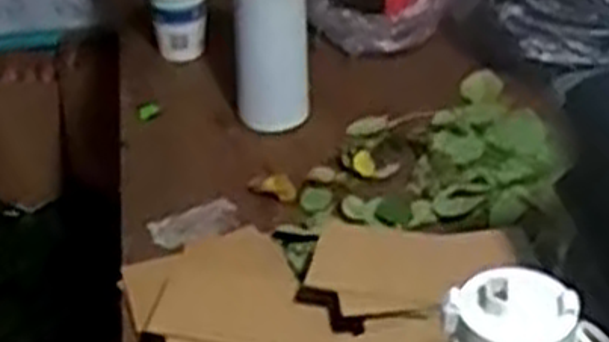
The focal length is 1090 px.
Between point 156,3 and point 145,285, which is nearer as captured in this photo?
point 145,285

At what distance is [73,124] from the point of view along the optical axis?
1.834 metres

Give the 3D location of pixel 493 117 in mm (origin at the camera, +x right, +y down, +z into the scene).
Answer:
(189, -54, 1118)

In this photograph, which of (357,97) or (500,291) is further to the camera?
(357,97)

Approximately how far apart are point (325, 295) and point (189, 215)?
0.770ft

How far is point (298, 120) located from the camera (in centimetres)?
115.4

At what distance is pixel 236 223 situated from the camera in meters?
1.032

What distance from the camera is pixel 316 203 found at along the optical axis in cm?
103.0

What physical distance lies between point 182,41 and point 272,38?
196 millimetres

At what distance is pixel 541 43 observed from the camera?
1.177m

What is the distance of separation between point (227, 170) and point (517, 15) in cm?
36.1

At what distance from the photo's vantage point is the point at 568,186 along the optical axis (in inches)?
30.36

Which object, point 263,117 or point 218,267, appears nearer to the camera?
point 218,267

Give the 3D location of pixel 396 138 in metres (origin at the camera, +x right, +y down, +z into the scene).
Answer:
(0.091, -0.032, 1.099)

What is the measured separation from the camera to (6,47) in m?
2.207

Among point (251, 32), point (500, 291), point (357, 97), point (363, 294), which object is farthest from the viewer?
point (357, 97)

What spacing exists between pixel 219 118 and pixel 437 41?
0.263 meters

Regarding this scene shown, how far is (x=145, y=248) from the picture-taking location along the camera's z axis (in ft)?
3.354

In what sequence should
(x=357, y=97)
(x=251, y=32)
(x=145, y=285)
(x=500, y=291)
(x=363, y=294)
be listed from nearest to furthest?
(x=500, y=291) → (x=363, y=294) → (x=145, y=285) → (x=251, y=32) → (x=357, y=97)

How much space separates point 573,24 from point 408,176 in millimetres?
284

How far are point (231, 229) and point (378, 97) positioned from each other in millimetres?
254

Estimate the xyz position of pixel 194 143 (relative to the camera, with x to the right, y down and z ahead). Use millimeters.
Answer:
(-112, -29, 1113)

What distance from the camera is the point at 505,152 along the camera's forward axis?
1.057 meters
